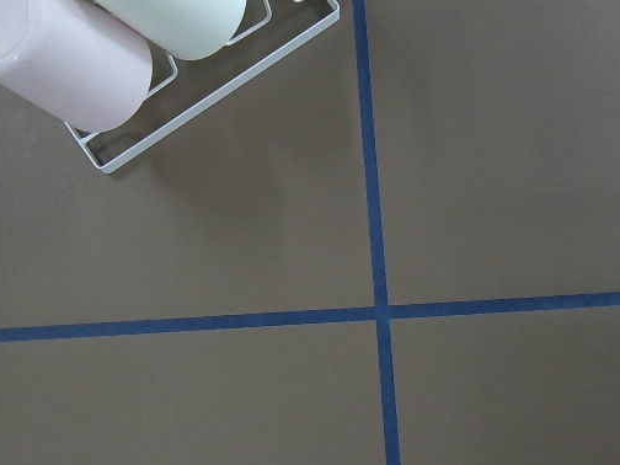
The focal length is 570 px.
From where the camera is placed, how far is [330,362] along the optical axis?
415 millimetres

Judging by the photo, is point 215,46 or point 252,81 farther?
point 252,81

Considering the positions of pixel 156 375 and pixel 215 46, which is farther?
pixel 156 375

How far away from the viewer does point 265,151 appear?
0.45 metres

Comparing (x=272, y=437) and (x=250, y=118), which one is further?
(x=250, y=118)

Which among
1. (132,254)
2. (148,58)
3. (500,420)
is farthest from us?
(132,254)

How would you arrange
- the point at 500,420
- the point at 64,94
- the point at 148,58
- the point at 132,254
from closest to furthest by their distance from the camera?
the point at 64,94 < the point at 148,58 < the point at 500,420 < the point at 132,254

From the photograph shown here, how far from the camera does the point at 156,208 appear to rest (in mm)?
444

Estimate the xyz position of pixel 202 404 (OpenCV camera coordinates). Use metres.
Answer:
(-0.078, 0.124, 0.416)

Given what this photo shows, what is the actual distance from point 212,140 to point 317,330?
0.17 m

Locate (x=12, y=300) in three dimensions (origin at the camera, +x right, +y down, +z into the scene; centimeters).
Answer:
(-22.4, 5.2, 43.8)

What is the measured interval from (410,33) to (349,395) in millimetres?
284

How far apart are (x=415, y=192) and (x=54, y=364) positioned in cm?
29.8

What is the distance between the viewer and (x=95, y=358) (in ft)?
1.40

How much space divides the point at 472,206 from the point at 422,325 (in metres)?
0.10

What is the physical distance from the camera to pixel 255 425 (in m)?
0.41

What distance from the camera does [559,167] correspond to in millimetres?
429

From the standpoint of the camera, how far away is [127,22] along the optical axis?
0.34 metres

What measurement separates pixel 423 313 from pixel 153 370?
0.666 feet

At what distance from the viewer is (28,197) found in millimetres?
452

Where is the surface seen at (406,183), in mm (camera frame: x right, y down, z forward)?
(74, -37, 435)

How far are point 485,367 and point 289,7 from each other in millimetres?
317

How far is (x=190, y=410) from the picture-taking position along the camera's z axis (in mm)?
416
